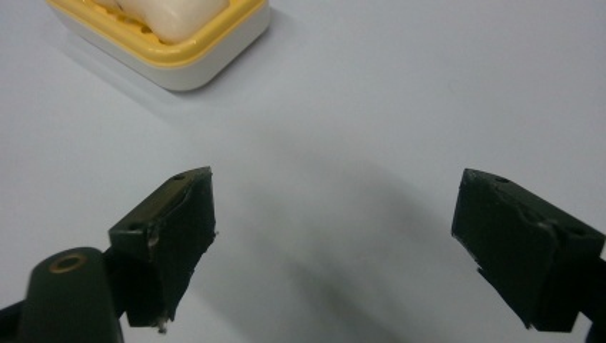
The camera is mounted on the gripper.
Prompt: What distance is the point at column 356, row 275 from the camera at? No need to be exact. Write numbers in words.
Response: fifteen centimetres

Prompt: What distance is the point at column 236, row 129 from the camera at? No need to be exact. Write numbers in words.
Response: nineteen centimetres

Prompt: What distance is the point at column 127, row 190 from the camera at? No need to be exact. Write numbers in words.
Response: seventeen centimetres

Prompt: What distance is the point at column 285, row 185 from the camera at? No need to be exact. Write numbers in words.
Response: seventeen centimetres

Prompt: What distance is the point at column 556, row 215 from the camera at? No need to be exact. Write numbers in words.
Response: seven centimetres

